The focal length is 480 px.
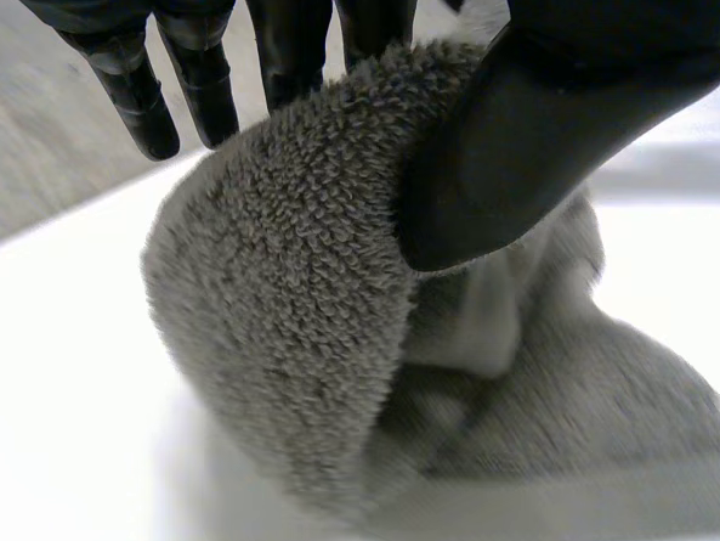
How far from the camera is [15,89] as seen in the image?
55.4 centimetres

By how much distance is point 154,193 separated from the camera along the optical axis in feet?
2.000

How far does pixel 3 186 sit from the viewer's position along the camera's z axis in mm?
565

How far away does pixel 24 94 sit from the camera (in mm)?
562

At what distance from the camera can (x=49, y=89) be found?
1.891 ft

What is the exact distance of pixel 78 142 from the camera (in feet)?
2.003

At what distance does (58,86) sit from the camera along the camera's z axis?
58.3 centimetres

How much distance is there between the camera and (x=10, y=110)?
0.555 metres

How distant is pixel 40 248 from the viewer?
536 millimetres
